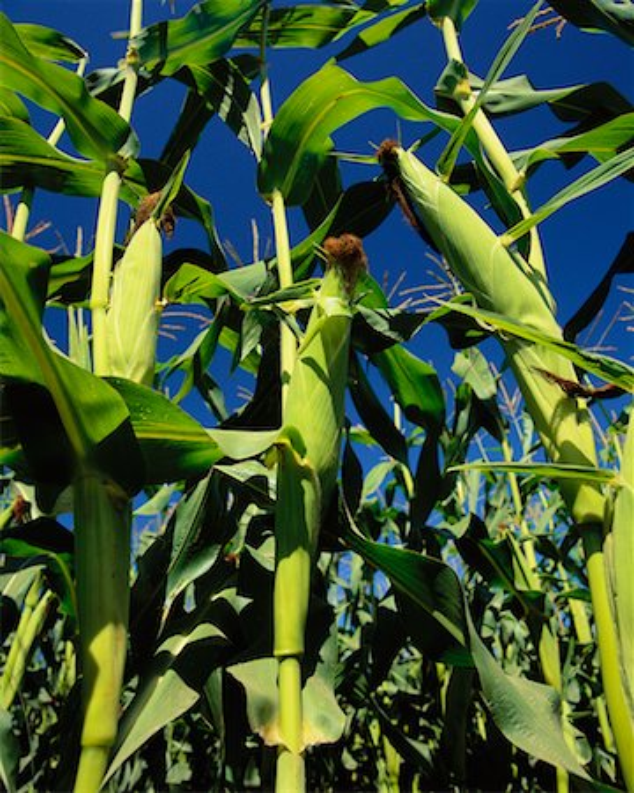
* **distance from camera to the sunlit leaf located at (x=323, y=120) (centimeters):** 135.9
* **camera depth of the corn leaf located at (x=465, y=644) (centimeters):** 113.4
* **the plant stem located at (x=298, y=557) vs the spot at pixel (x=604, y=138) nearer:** plant stem located at (x=298, y=557)
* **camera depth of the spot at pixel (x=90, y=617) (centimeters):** 99.3
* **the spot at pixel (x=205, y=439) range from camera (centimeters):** 108.1
